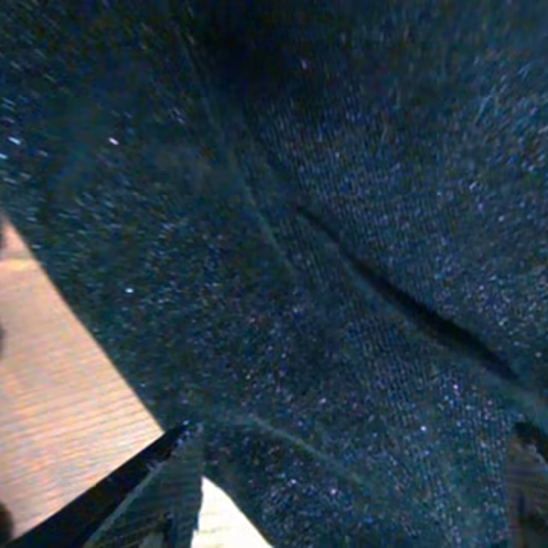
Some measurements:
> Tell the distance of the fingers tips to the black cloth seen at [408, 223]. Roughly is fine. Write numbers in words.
one hundred seventy-three millimetres
